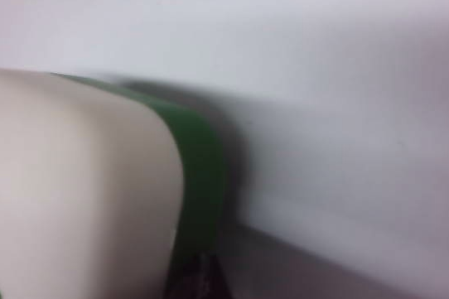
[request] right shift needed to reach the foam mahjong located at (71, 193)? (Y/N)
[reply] N.
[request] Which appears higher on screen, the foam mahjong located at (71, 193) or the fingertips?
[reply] The foam mahjong located at (71, 193).
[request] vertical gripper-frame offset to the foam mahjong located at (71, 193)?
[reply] 1.2 inches up.
